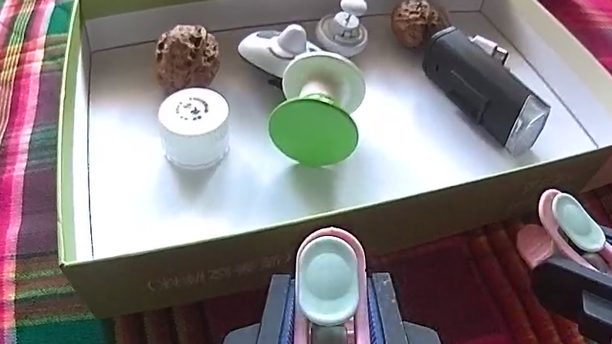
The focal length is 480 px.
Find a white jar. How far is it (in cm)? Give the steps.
Position in the image: (195, 129)
Edge pixels: (159, 131), (229, 127)
Size in the image = √((229 - 159)² + (131 - 127)²) = 70 px
Real size ≈ 2.6 cm
Distance = focal length × real size / size in the image = 480 × 2.6 / 70 = 17.8 cm
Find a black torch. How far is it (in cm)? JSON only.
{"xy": [485, 89], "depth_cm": 19.9}
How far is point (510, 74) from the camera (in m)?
0.199
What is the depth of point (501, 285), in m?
0.165
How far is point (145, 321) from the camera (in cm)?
13.9
